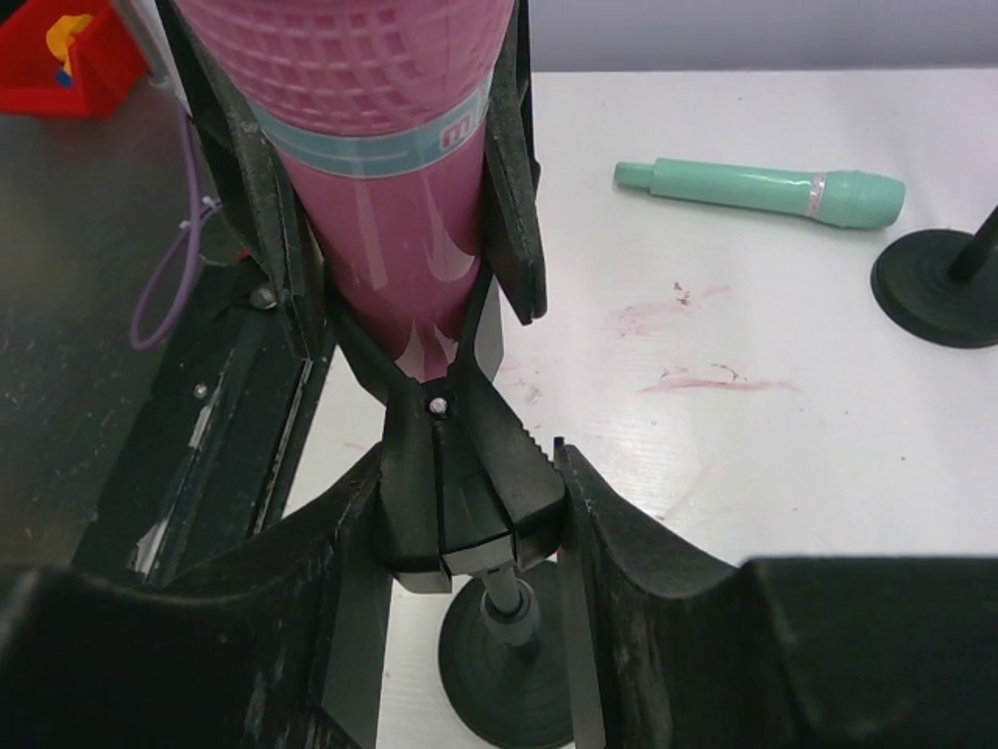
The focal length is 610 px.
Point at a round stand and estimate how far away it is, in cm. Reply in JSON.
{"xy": [947, 312], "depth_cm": 45.3}
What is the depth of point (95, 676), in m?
0.036
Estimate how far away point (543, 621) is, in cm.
37.1
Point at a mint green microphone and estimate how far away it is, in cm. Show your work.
Position in the image: (839, 198)
Opposite edges: (617, 181), (901, 203)
Size in the image = sqrt((901 - 617)^2 + (203 - 181)^2) = 285 px
True size: about 23.2 cm
Distance from the camera = focal length * true size / size in the image = 610 * 23.2 / 285 = 49.7 cm
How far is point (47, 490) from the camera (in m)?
0.466
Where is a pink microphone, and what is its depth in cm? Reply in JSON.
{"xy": [365, 92], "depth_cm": 7.5}
